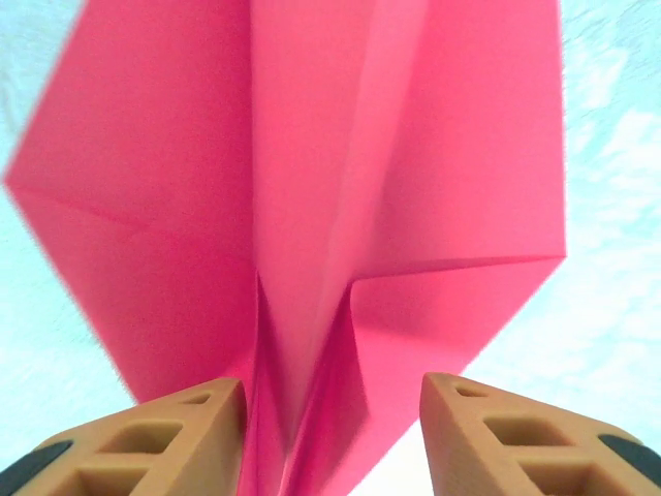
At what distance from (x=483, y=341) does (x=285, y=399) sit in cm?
5.8

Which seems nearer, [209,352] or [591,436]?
[591,436]

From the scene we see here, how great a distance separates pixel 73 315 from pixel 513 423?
0.111m

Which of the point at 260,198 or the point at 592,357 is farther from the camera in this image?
the point at 592,357

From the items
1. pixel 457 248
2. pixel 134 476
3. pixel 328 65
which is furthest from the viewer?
pixel 457 248

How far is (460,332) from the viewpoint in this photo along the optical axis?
11.2 centimetres

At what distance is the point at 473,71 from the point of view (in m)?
0.103

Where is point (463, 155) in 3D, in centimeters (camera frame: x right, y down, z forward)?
(3.6, -2.4, 10.6)

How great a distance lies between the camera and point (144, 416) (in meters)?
0.073

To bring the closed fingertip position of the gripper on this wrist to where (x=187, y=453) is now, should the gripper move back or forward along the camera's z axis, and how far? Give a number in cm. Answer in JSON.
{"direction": "back", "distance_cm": 3.2}

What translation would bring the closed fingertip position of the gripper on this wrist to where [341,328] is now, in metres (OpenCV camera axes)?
(0.003, -0.012, 0.014)

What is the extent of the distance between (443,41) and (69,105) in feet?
0.311

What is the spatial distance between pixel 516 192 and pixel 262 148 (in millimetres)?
69

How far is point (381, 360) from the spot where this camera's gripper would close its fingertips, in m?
0.020

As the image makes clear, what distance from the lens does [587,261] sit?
11.5 cm

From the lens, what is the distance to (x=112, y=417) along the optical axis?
74 millimetres

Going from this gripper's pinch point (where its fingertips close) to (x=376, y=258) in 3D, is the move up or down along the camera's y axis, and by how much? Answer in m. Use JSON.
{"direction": "up", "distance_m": 0.031}

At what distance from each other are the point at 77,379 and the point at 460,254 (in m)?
0.112

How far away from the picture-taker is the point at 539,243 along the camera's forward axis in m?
0.111

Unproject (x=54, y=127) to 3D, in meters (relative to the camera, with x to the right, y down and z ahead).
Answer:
(-0.068, -0.029, 0.099)

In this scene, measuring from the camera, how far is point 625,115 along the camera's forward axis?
0.360ft

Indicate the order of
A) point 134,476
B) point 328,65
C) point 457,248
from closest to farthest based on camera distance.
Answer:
point 134,476 → point 328,65 → point 457,248

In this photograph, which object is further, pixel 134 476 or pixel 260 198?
pixel 260 198

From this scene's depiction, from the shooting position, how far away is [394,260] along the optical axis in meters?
0.108

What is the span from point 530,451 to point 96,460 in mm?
66

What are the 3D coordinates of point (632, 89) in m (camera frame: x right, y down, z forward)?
(0.084, -0.043, 0.109)

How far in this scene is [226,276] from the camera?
4.11 inches
